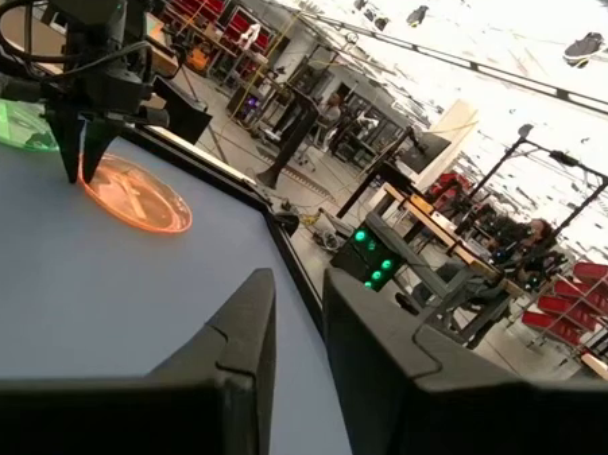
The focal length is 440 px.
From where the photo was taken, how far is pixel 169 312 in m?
0.410

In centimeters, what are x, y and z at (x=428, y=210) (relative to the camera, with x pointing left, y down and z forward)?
(-93.7, -13.0, 345.4)

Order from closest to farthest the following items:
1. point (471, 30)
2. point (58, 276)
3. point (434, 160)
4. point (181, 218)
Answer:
point (58, 276) → point (181, 218) → point (434, 160) → point (471, 30)

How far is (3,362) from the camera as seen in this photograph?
0.252 meters

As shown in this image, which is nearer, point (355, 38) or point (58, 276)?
point (58, 276)

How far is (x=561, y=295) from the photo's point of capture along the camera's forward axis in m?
3.773

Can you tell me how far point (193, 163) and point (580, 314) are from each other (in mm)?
3845

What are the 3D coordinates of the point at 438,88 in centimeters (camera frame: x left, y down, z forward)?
(-154.9, -162.2, 522.9)

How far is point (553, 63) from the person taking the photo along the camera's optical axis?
13.869ft

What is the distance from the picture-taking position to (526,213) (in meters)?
4.057

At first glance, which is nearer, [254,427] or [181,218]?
[254,427]

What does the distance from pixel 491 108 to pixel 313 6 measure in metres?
2.343

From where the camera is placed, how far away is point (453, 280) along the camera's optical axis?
10.991ft

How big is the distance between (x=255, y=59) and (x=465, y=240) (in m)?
3.215

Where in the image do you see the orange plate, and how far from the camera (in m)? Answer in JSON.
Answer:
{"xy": [138, 197], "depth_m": 0.570}

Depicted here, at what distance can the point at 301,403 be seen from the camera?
0.436 metres

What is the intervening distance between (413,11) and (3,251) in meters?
5.630

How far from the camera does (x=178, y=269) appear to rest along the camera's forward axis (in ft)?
1.607
